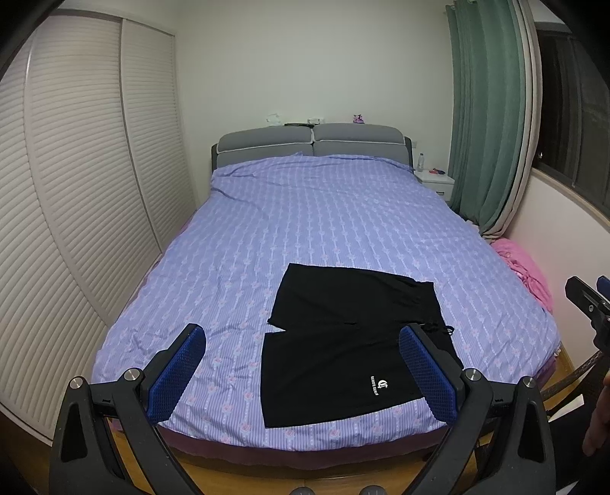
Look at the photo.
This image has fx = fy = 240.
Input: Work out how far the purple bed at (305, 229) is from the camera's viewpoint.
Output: About 42.8 in
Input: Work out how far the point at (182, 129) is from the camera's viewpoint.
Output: About 81.5 in
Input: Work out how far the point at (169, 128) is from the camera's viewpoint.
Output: About 72.0 in
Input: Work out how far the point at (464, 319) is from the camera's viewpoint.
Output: About 24.1 in
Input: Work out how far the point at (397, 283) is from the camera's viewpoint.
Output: About 29.5 in
